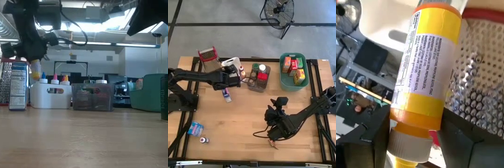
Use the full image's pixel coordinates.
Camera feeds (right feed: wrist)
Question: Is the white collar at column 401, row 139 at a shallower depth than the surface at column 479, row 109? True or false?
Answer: true

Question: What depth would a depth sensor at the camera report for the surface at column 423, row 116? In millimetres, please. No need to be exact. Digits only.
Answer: 82

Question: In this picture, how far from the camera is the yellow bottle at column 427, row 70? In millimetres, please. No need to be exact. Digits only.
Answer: 85

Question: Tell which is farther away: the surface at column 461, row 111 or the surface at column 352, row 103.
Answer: surface at column 352, row 103

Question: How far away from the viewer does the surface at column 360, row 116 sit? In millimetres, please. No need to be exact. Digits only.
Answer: 3519

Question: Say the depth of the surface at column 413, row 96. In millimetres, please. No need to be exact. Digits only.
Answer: 84

